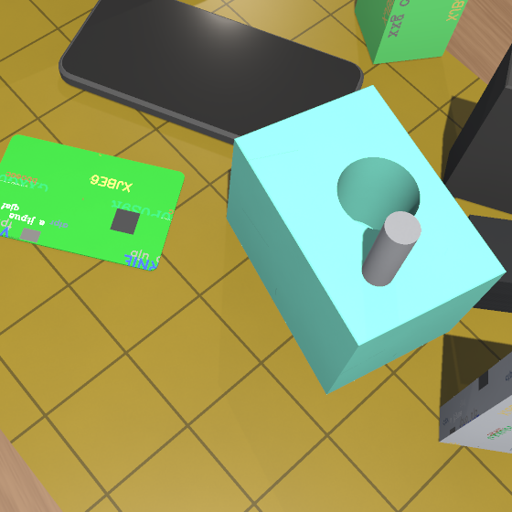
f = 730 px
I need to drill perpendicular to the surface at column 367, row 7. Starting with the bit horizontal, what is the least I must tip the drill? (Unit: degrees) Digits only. 0
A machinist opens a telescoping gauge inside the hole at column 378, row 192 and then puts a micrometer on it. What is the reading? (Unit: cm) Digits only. 3
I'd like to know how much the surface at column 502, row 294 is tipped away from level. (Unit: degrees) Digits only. 90
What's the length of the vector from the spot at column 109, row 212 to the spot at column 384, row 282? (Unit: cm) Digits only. 14
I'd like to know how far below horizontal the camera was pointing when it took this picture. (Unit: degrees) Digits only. 64
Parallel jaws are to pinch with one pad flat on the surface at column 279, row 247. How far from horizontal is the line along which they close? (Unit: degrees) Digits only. 0
